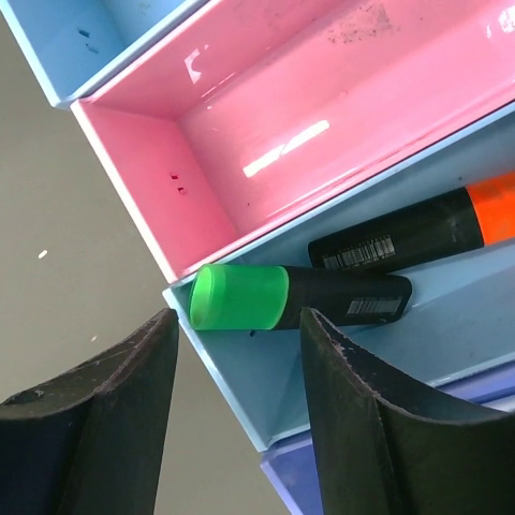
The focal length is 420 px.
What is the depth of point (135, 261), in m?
0.25
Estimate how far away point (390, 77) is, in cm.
18.4
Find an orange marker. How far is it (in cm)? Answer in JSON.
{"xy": [514, 204], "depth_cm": 16.9}
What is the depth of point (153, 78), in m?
0.16
